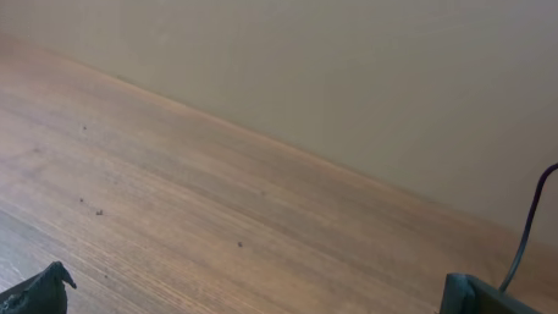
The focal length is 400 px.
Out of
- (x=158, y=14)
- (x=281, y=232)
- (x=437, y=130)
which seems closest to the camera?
(x=281, y=232)

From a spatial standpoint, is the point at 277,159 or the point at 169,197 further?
the point at 277,159

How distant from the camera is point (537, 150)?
1.787 ft

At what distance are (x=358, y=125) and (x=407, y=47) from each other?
133 millimetres

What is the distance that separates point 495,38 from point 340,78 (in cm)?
20.8

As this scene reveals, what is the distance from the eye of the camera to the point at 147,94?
0.696 metres

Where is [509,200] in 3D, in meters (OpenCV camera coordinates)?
(0.328, 0.062, 0.578)

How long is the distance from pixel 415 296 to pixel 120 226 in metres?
0.301

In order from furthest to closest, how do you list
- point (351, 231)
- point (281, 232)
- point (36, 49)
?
point (36, 49), point (351, 231), point (281, 232)

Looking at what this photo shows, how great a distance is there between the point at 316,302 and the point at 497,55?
0.398m

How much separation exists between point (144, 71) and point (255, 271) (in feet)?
1.591

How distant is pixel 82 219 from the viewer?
1.223 feet

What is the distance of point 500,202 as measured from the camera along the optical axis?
58.3 centimetres

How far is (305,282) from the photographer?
380mm

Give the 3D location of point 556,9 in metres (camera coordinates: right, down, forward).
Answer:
(0.336, -0.179, 0.488)

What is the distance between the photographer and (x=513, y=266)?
0.488 m

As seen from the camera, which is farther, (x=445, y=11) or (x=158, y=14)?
(x=158, y=14)

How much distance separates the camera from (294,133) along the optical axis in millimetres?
655

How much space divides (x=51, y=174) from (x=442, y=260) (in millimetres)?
456

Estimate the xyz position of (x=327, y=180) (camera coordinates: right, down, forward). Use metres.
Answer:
(0.071, 0.034, 0.585)

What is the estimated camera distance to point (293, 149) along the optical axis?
25.43 inches

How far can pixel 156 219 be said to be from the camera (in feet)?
1.322
